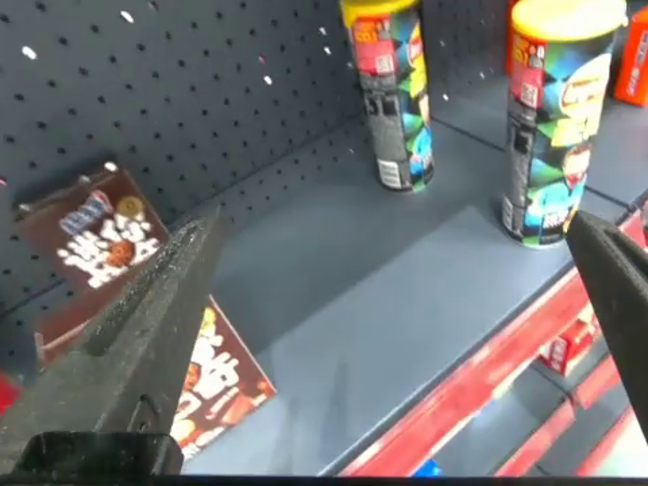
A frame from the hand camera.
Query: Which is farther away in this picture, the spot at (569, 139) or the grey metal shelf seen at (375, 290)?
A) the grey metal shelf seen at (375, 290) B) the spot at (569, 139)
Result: A)
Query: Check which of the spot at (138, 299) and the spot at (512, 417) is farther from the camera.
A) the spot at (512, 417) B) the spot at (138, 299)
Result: A)
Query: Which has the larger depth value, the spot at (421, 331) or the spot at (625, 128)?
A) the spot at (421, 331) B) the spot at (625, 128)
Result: B)
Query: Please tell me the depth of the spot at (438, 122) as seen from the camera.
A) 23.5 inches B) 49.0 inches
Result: A)
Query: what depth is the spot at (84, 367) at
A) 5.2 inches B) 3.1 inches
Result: B)
